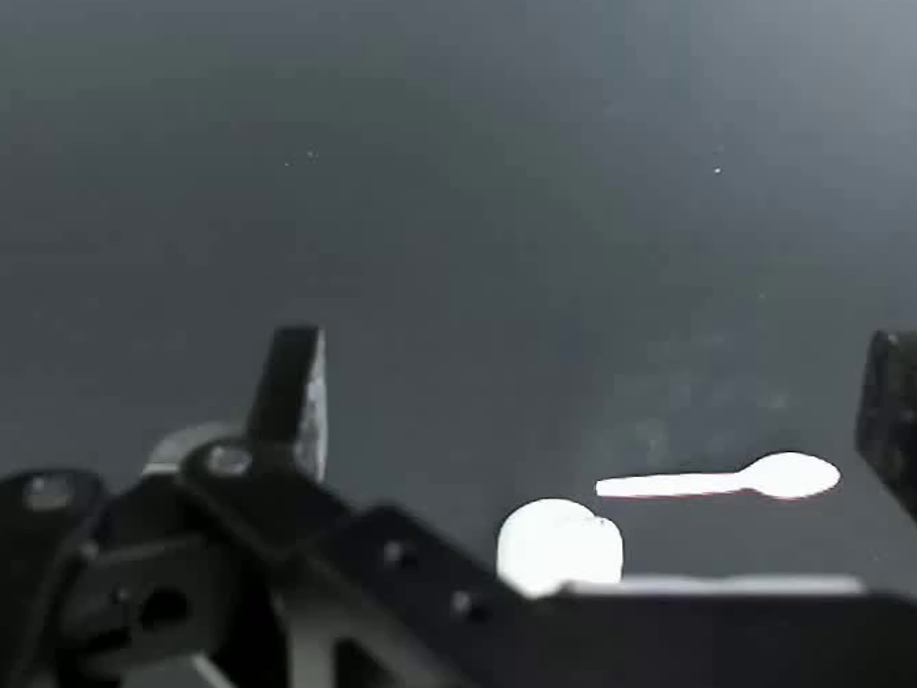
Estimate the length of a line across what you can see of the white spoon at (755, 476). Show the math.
True size ≈ 12.9 cm
Edge pixels: (635, 476), (839, 476)
Apparent size = 839 - 635 = 204 px
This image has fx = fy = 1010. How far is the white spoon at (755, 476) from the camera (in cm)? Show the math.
Distance = focal length · true size / apparent size = 1010 · 12.9 / 204 = 63.9 cm
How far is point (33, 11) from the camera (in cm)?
52.7
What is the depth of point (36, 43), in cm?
53.4
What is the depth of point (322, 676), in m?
0.10
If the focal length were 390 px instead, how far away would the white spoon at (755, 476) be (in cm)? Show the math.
Distance = focal length · true size / apparent size = 390 · 12.9 / 204 = 24.7 cm
